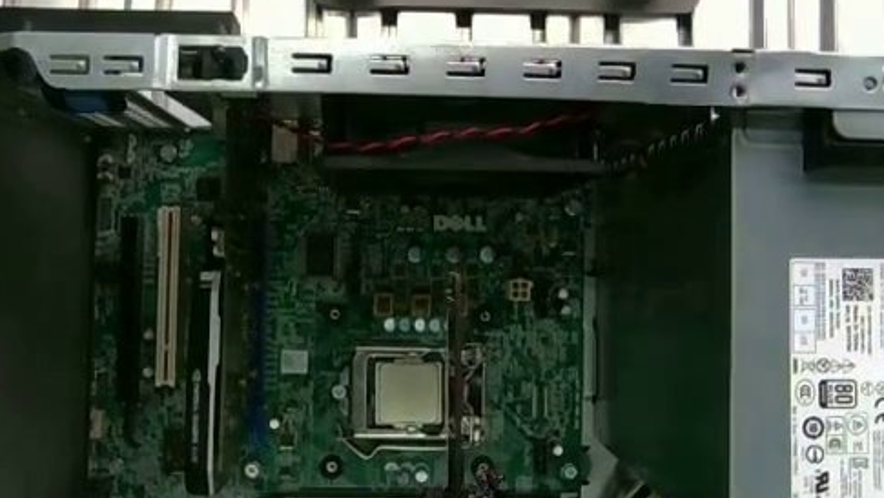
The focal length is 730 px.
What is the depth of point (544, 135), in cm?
22.3
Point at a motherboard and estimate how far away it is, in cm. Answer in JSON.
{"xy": [267, 422], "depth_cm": 35.5}
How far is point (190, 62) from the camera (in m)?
0.205
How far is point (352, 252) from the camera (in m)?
0.362
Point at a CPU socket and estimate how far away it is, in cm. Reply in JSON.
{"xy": [398, 382], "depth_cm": 35.5}
